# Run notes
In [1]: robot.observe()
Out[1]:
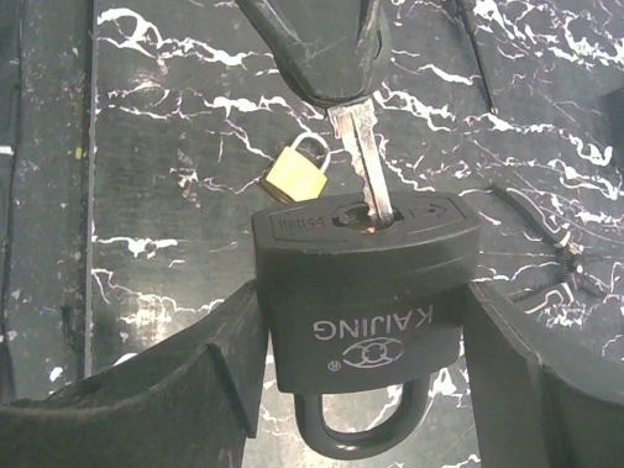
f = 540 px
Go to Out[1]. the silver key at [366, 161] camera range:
12.4cm
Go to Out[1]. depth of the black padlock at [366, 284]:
12.4cm
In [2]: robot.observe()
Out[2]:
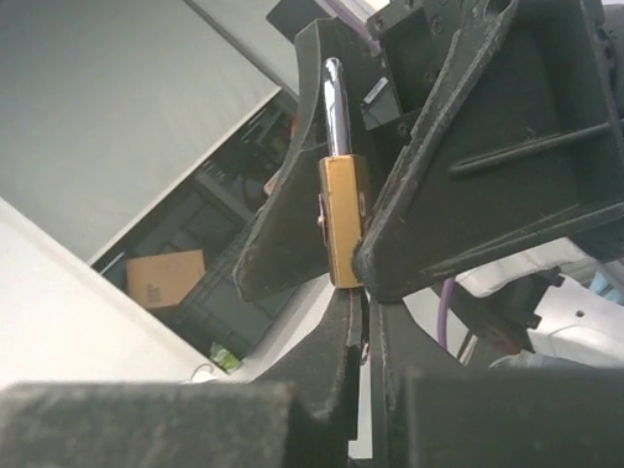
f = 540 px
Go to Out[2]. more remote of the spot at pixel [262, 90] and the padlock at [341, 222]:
the spot at pixel [262, 90]
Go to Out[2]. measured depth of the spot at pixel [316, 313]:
231.9cm
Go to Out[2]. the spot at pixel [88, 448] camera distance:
3.3cm
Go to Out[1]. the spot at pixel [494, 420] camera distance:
10.6cm
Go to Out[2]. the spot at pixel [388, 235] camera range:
12.0cm
